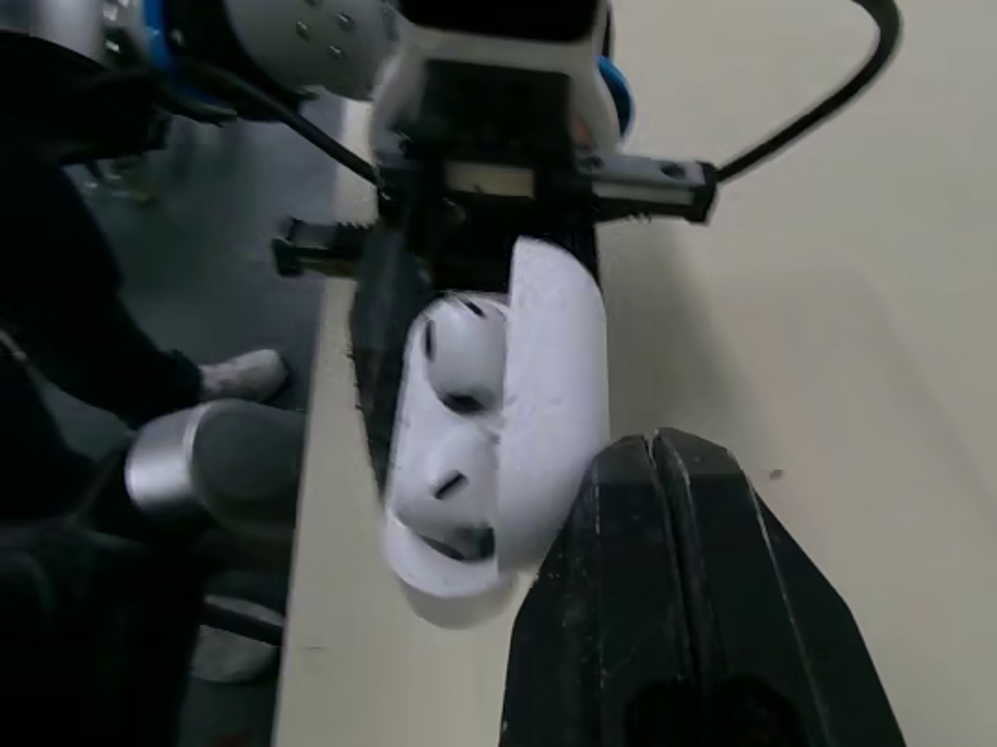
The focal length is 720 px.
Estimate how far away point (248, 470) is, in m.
0.411
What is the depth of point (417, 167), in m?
0.151
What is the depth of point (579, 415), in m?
0.091
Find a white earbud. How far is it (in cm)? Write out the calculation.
Pixel: (467, 324)
Opposite edges: (426, 355), (504, 355)
Size in pixels = 504 − 426 = 78 px
Physical size ≈ 1.0 cm
Depth = focal length × physical size / size in pixels = 720 × 1.0 / 78 = 9.2 cm
